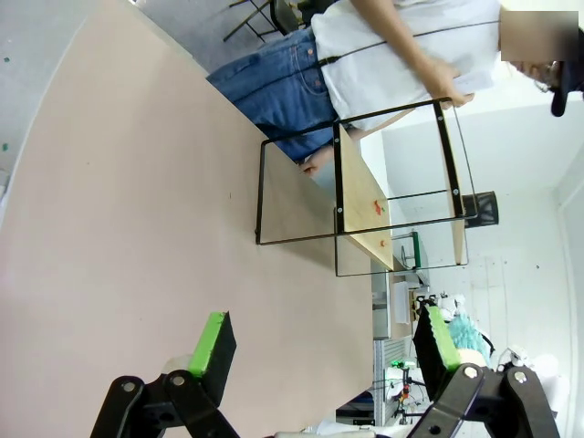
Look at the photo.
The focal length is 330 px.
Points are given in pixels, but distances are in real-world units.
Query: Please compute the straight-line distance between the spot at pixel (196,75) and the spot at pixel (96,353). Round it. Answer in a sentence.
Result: Going straight from the spot at pixel (196,75) to the spot at pixel (96,353) covers 41 centimetres.
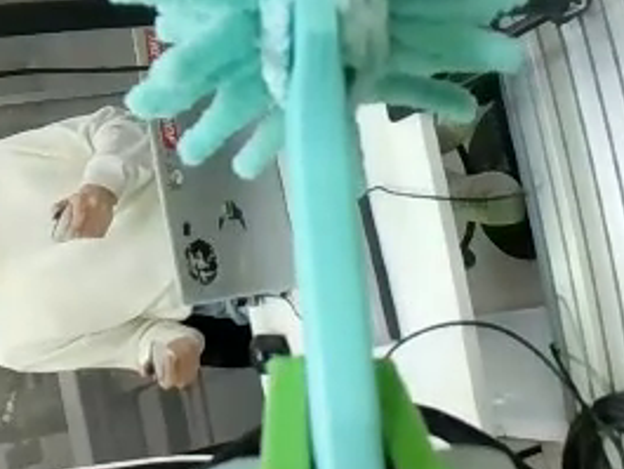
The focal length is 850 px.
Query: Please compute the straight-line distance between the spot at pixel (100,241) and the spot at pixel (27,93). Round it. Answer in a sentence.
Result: Going straight from the spot at pixel (100,241) to the spot at pixel (27,93) covers 128 centimetres.
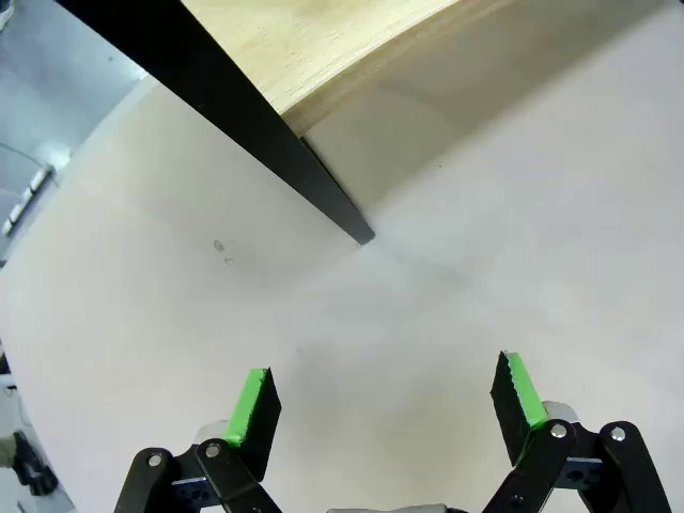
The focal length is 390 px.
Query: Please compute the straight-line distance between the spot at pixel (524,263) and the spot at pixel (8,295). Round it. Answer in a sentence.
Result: Going straight from the spot at pixel (524,263) to the spot at pixel (8,295) covers 49 centimetres.
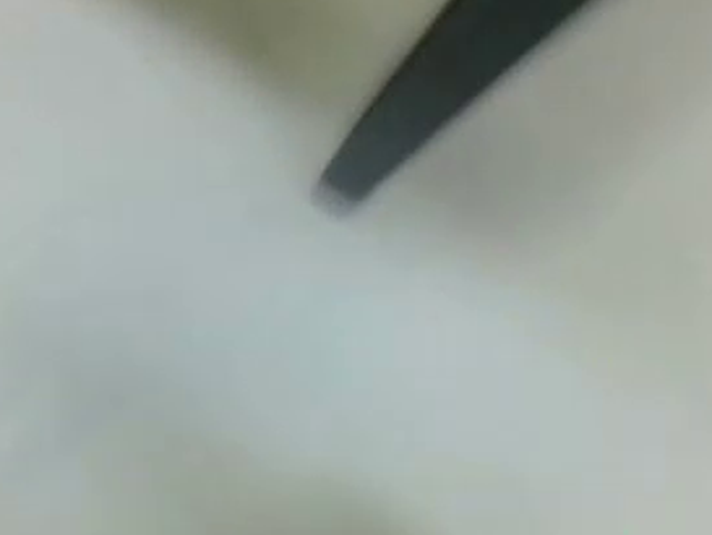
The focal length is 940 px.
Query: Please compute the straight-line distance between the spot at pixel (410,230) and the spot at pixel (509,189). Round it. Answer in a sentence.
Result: Going straight from the spot at pixel (410,230) to the spot at pixel (509,189) covers 3 centimetres.
